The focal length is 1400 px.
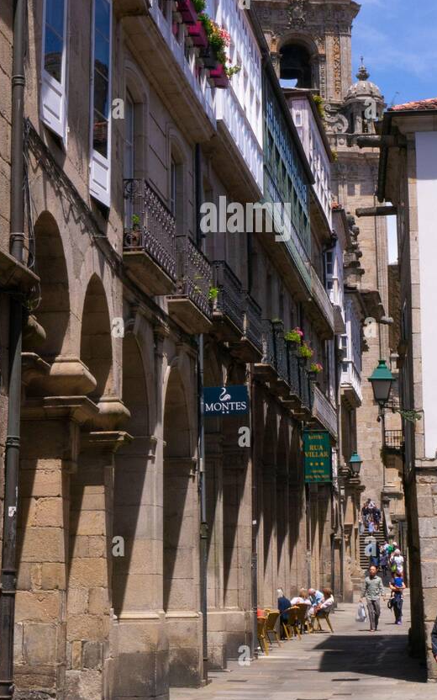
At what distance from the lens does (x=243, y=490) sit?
86.4ft

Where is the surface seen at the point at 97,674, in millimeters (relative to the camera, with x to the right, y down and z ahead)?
(-1298, 3459, 15240)

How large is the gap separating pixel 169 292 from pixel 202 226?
186 inches

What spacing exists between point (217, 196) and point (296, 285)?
11.7 metres

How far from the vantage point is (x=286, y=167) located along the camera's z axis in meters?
34.6

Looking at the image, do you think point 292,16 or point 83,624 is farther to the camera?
point 292,16

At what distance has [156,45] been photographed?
59.2 feet

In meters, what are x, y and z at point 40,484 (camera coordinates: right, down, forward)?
(-1.71, 1.29, 13.62)

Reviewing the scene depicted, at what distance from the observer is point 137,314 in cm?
1767

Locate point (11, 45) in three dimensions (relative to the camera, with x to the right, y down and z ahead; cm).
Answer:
(-177, -259, 1179)

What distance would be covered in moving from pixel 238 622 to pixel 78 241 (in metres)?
12.9

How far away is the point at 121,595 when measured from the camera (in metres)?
18.4

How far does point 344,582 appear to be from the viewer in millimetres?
51271

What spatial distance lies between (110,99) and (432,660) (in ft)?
33.1

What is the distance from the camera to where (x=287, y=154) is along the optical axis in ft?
115

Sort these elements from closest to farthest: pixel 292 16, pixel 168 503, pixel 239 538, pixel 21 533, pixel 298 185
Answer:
pixel 21 533 < pixel 168 503 < pixel 239 538 < pixel 298 185 < pixel 292 16

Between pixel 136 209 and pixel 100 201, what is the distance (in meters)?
1.89

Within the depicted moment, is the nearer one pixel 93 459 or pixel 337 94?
pixel 93 459

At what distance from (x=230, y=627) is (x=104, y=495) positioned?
34.9 feet

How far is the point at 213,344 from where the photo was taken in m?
23.7

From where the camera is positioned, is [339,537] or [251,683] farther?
[339,537]

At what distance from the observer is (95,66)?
15504mm

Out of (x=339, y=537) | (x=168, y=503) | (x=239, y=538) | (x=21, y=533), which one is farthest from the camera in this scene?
(x=339, y=537)
